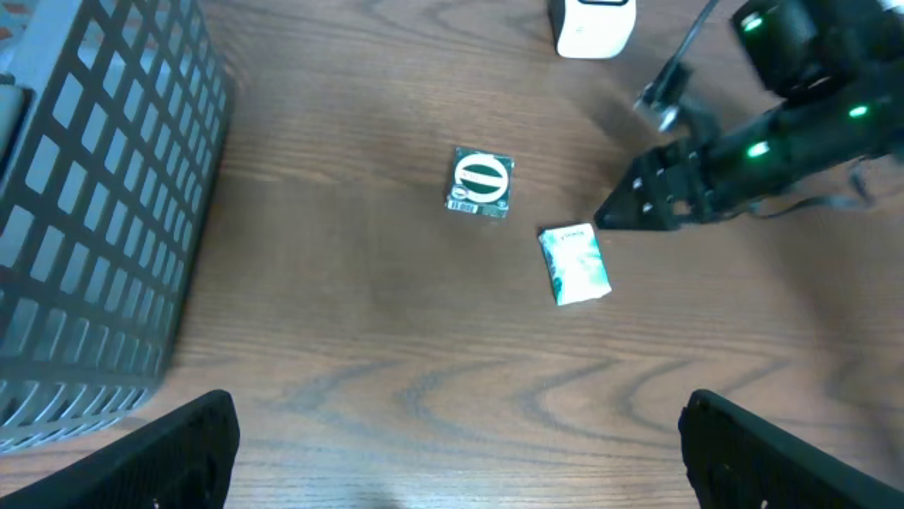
Quick check: width of the teal packet at (569, 245)? Tell me briefly.
Answer:
Just about 5.7 cm.
how far away is the white barcode scanner at (591, 21) from the teal packet at (569, 245)
Tell me briefly.
Answer:
27.6 cm
From this vantage point, how far off is the white barcode scanner? Tell me briefly.
Answer:
Depth: 53.7 cm.
